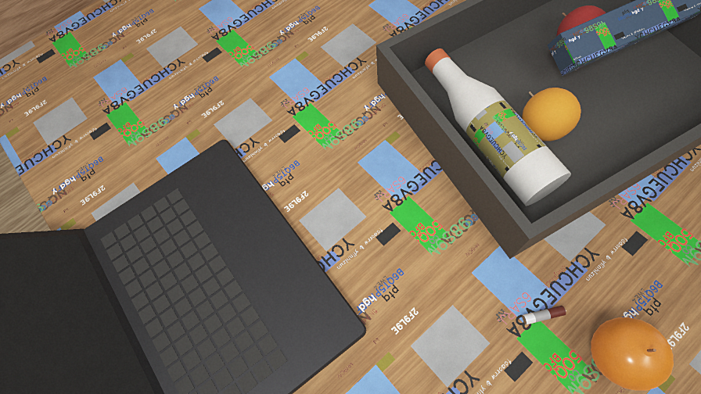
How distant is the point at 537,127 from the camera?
0.501 m

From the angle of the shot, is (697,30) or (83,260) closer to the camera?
(83,260)

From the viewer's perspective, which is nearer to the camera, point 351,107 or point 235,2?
point 351,107

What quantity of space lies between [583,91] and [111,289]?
0.650 metres

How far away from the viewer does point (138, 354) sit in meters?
0.461

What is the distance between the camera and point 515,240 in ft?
1.468

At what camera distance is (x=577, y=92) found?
563 mm

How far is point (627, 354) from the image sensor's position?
0.384m

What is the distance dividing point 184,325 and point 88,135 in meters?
0.332

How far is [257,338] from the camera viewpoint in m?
0.461

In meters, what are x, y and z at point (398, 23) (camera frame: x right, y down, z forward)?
(0.074, -0.266, 0.643)

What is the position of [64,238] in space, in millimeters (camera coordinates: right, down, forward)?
(-346, 51, 507)

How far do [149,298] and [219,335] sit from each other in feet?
0.329

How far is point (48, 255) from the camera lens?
479 millimetres

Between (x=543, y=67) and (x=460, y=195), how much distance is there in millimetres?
231

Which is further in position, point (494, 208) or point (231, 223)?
point (231, 223)

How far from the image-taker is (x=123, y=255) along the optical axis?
0.515m
